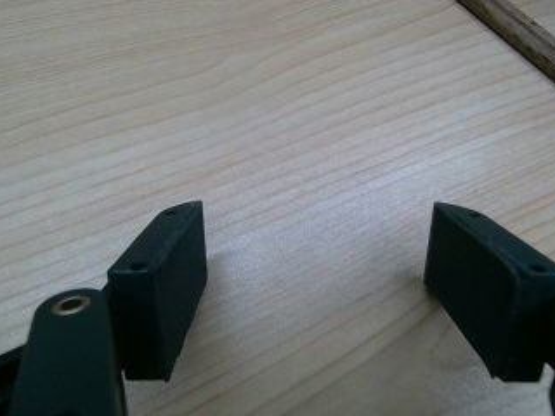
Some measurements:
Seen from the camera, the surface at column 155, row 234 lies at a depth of 7.8 cm.
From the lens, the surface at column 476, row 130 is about 13.7 cm away.
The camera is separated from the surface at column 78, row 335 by 5.9 cm.
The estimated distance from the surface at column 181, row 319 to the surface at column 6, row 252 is 6.9 cm.
